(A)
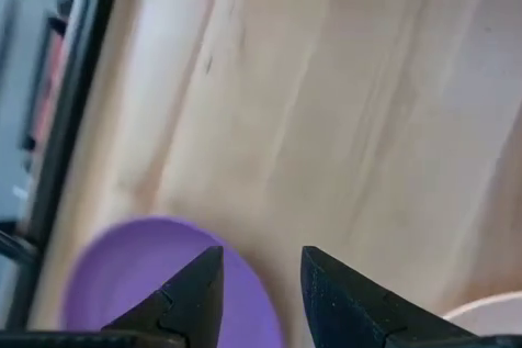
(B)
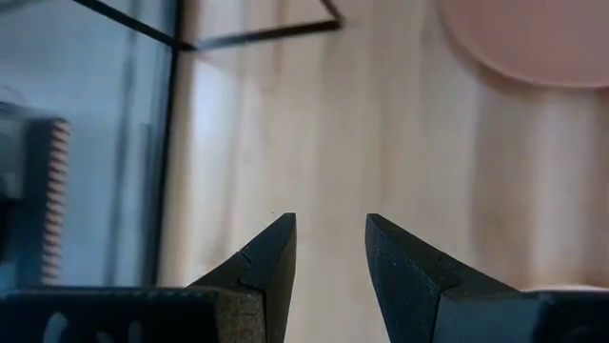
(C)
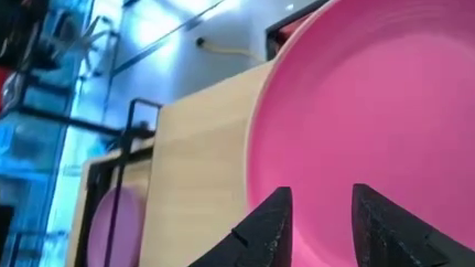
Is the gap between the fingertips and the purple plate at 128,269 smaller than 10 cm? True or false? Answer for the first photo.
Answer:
False.
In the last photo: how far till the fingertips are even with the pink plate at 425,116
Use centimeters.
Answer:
About 10.9 cm.
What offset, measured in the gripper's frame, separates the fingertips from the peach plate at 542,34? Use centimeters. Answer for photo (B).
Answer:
16.3 cm to the right / 7.5 cm up / 14.9 cm forward.
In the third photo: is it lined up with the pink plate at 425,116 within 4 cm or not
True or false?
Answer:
False.
